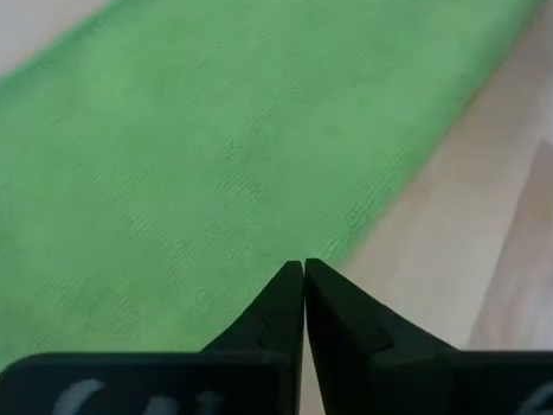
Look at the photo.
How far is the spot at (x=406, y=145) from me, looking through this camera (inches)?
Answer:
7.4
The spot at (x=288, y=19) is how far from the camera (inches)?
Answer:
7.5
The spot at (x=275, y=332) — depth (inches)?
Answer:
2.5
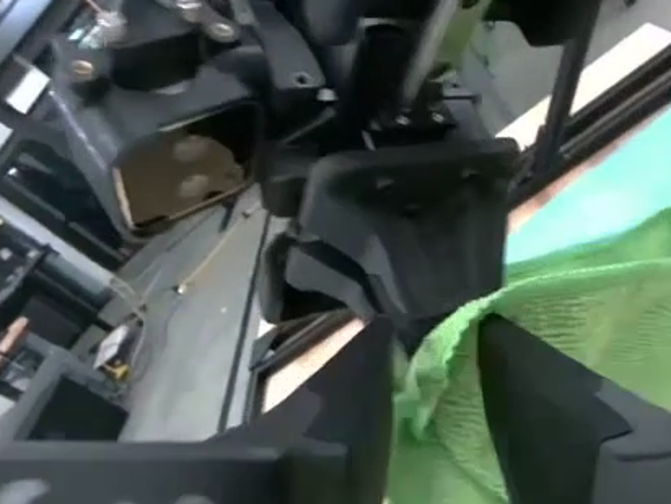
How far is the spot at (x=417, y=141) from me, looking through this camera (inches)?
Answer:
5.4
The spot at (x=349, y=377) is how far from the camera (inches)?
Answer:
3.0
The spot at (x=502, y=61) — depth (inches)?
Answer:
108.1
